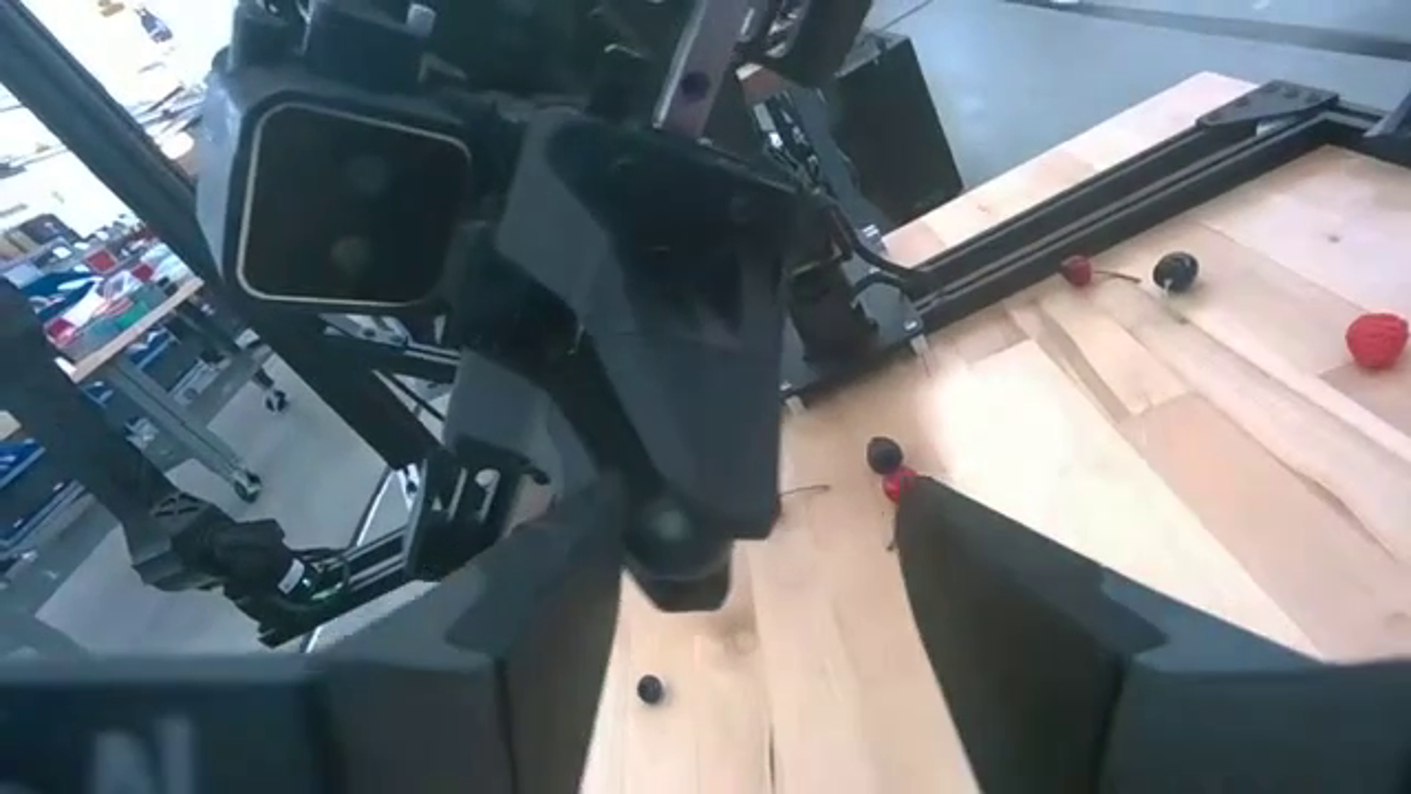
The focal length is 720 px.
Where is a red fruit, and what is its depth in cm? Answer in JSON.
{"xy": [1376, 334], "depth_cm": 35.0}
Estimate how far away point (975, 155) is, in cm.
249.6
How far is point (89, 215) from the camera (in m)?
3.795
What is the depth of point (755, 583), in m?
0.463
